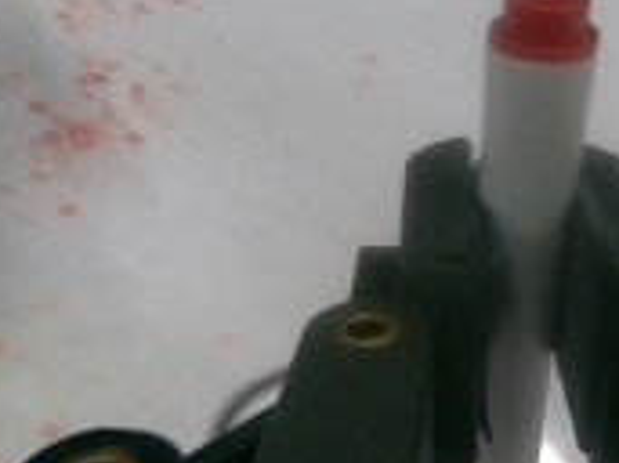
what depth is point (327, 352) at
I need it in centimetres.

It's about 7.1 centimetres away.

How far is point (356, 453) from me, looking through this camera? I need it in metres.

It's about 0.059 metres away.

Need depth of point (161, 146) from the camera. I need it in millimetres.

Its depth is about 245 millimetres.

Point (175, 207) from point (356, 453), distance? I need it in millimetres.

Estimated: 174 millimetres.

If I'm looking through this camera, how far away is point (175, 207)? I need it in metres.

Looks like 0.227 metres.

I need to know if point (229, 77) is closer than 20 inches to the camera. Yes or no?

yes

